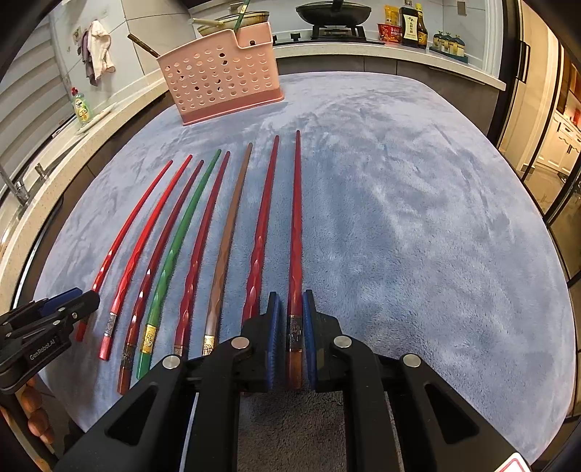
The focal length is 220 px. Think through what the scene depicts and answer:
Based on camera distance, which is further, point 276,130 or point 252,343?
point 276,130

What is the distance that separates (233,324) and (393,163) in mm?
181

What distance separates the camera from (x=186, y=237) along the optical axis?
0.165m

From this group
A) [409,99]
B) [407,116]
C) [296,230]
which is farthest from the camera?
[409,99]

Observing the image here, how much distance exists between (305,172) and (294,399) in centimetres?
16.7

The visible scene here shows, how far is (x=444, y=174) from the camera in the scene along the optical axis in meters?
0.164

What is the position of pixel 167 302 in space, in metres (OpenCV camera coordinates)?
(-0.085, 0.040, 0.133)

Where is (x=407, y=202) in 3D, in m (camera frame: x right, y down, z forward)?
(0.087, -0.031, 0.150)

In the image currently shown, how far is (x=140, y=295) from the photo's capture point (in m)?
0.135

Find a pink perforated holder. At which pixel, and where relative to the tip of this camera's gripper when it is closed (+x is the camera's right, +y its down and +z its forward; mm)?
(220,76), offset (-109, -292, 130)

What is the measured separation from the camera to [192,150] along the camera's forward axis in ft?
0.831

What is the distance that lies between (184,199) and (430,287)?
21.2cm

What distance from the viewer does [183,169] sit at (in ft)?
0.742

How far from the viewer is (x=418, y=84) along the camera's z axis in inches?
13.44

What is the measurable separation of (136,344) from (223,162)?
7.30 inches

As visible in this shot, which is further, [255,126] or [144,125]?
[144,125]

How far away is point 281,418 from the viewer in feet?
0.284

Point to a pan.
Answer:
(333, 12)

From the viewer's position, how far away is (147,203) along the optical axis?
20.6 centimetres
